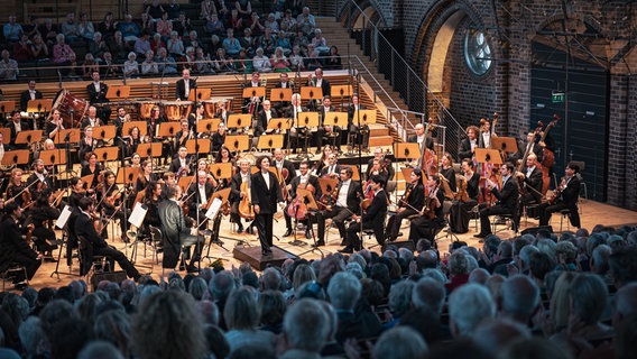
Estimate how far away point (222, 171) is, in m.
16.000
